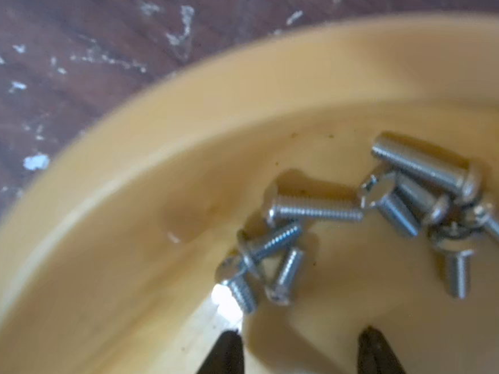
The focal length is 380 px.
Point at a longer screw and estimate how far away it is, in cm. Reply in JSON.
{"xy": [429, 208], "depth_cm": 8.8}
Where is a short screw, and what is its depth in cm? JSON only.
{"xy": [285, 208], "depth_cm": 9.2}
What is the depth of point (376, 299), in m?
0.094
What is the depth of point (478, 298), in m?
0.091
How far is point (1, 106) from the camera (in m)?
0.106
